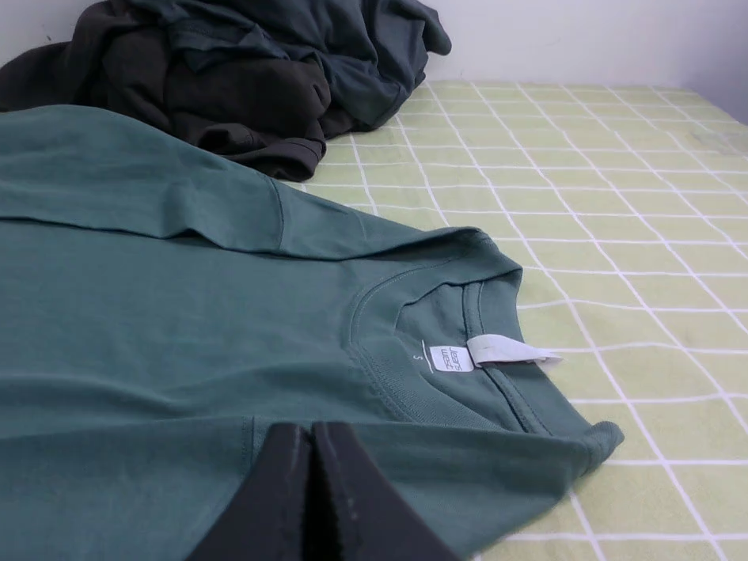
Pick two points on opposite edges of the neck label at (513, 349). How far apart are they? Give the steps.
Actual span: about 4.3 cm
Edge pixels: (468, 348), (548, 350)
Apparent span = sqrt((548 - 468)^2 + (350 - 348)^2) = 80 px
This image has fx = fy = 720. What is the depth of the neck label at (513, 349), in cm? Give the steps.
Distance = focal length * actual span / apparent span = 720 * 4.3 / 80 = 38.7 cm
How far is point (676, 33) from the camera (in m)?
0.780
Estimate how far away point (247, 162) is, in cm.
54.9
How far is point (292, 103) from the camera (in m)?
0.557
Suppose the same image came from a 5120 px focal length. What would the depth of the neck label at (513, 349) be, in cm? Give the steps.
Distance = focal length * actual span / apparent span = 5120 * 4.3 / 80 = 275.2 cm
